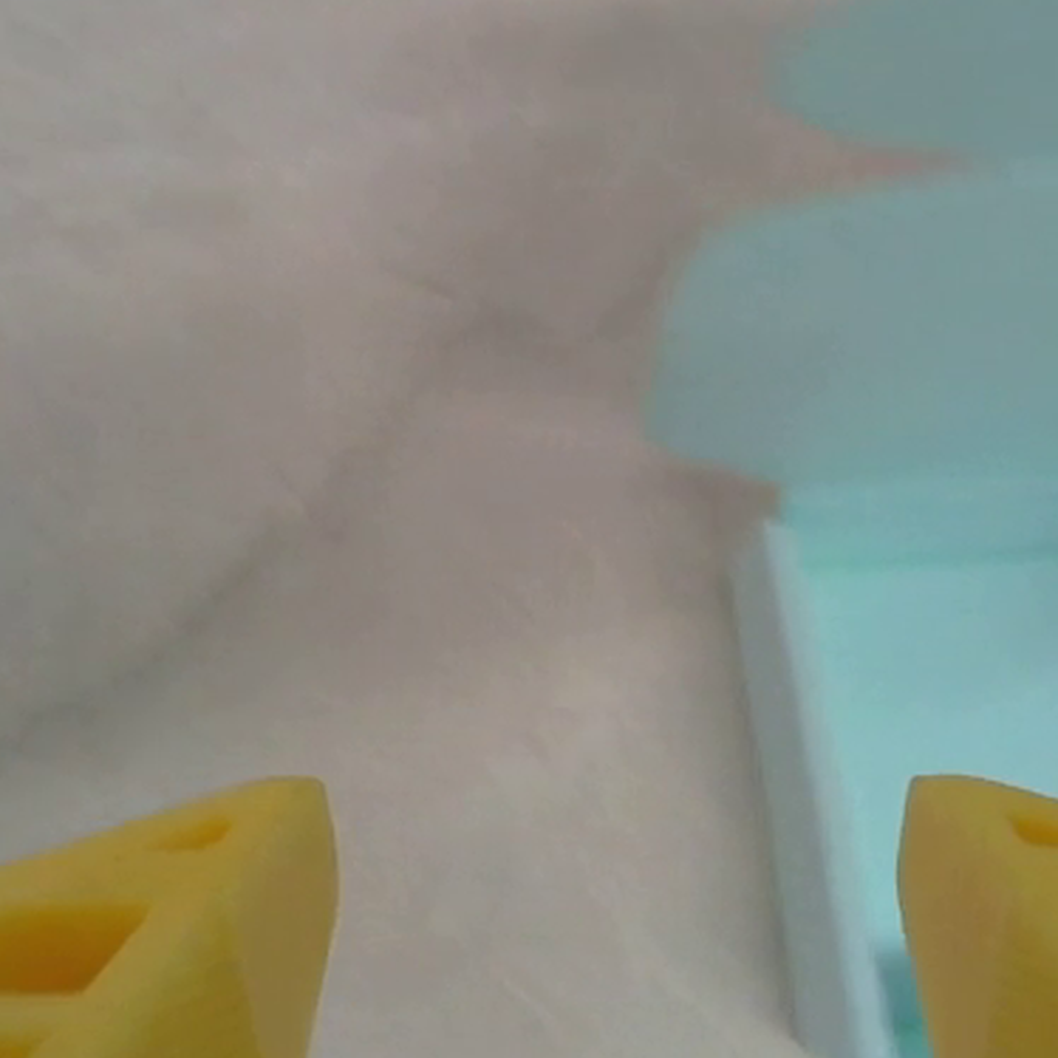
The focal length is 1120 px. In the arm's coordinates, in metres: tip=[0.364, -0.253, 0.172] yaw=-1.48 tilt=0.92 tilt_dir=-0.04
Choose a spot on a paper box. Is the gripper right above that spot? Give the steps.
Paper box: pixel (1048, 697)
Spot straight below the gripper: (495, 909)
Error right in the image ≈ 0.129 m
Error up in the image ≈ 0.045 m
Image right, in the arm's axes = (cos(yaw), sin(yaw)) = (cos(-1.48), sin(-1.48)) = (0.091, -0.996)
Image up, in the arm's axes = (-sin(yaw), cos(yaw)) = (0.996, 0.091)
Move = error right * image right + error up * image up = 0.129 * (0.091, -0.996) + 0.045 * (0.996, 0.091) = (0.057, -0.124) m
Goal = tip + move = (0.364, -0.253) + (0.057, -0.124) = (0.421, -0.377) m
Distance to move = sqrt(0.057^2 + (-0.124)^2) = 0.136 m
Lined up (within 0.02 m)? 0.136 >= 0.02, so no
